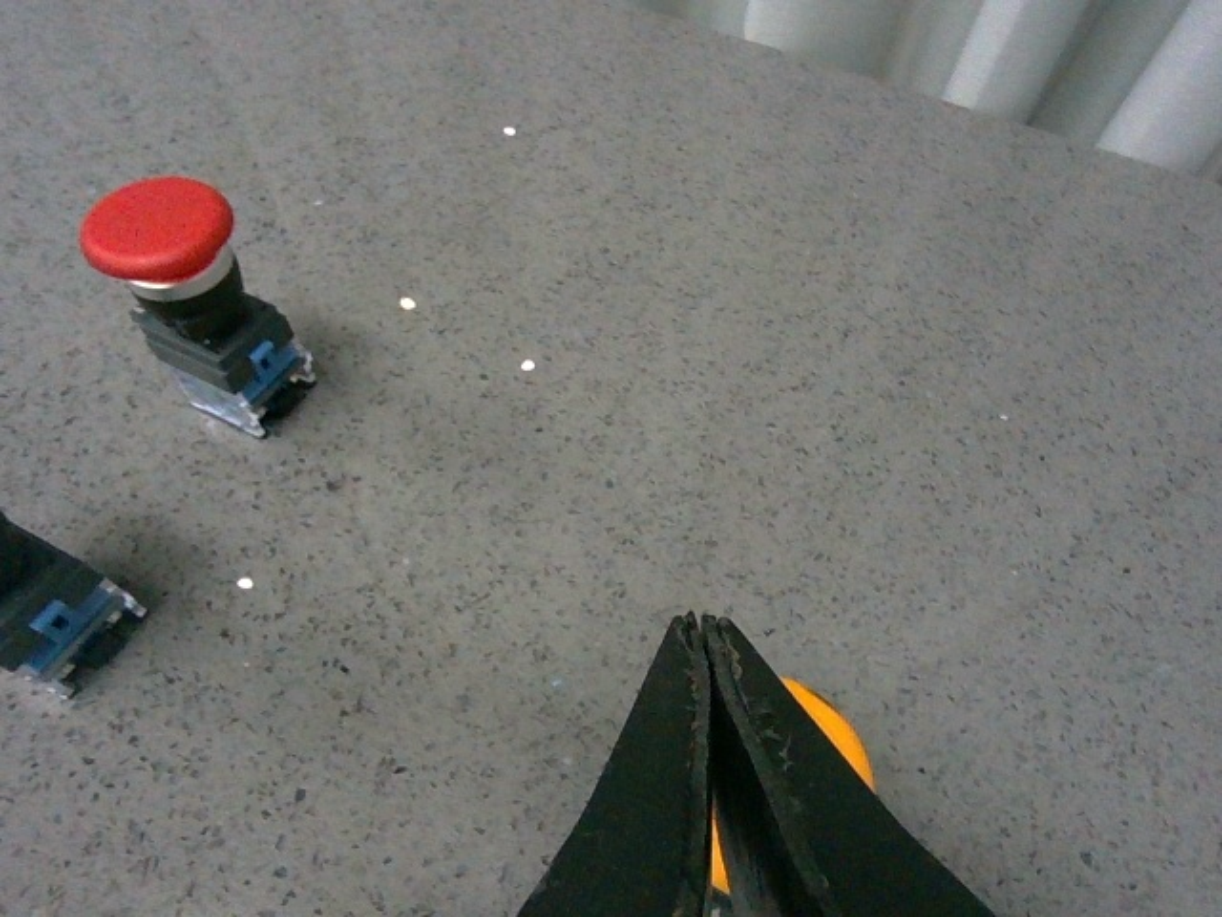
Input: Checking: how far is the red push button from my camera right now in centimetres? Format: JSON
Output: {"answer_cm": 20.2}
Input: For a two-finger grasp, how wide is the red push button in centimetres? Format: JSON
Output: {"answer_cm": 3.7}
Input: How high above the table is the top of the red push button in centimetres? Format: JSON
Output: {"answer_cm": 7.7}
